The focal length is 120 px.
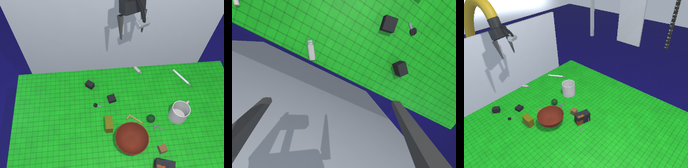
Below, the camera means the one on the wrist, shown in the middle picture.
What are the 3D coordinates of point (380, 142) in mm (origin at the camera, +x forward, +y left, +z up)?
(519, -154, -249)

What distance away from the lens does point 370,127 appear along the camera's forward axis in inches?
23.76

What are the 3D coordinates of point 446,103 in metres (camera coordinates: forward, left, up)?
(0.470, -0.395, -0.073)

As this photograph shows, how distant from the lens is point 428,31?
0.376m

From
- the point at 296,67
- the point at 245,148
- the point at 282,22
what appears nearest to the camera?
the point at 245,148

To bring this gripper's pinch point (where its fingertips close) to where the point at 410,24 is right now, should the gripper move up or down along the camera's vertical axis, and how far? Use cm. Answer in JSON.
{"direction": "up", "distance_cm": 19.1}

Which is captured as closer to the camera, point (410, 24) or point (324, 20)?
point (324, 20)

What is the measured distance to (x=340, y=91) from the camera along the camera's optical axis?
2.998 feet

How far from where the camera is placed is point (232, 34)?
1074 mm

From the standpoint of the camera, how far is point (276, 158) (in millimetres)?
253

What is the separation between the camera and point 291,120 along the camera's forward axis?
37.7 centimetres

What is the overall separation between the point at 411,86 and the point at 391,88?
7.6cm

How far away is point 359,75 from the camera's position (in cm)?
39.0

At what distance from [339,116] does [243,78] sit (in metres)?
0.401

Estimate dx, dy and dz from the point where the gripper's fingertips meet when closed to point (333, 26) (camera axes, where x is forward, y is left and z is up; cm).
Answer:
(22.6, 1.9, 17.3)

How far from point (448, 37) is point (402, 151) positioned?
0.483m

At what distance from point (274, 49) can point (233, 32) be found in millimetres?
402

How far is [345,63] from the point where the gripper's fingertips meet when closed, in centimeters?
27.3

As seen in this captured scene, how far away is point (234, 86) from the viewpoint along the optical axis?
0.385m

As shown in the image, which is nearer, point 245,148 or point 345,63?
point 245,148

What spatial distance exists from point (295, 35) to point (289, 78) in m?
0.382

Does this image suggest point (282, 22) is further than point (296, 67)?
No

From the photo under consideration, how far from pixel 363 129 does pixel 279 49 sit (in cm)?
106.3

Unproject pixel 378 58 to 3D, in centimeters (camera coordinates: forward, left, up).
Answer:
(38.1, -10.7, 8.0)

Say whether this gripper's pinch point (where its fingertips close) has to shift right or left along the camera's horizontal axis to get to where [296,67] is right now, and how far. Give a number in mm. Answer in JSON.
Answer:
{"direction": "left", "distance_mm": 344}

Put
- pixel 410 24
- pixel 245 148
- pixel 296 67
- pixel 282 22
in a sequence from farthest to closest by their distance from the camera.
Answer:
1. pixel 296 67
2. pixel 410 24
3. pixel 282 22
4. pixel 245 148

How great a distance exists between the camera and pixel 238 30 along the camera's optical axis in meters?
1.072
